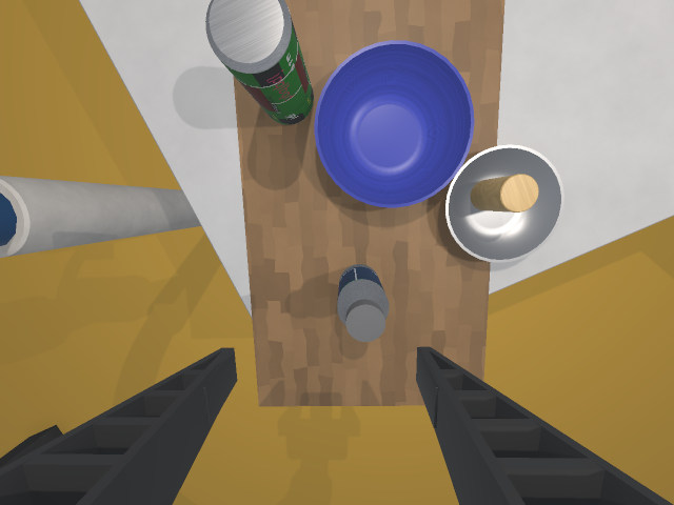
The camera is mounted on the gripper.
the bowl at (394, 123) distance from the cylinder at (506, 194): 13.0 cm.
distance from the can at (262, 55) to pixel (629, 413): 173.0 cm.
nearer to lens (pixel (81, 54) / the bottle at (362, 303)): The bottle at (362, 303).
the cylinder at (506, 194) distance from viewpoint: 25.5 cm.
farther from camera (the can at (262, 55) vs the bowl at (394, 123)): The bowl.
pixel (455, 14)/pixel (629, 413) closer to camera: Pixel (455, 14).
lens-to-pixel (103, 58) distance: 102.7 cm.
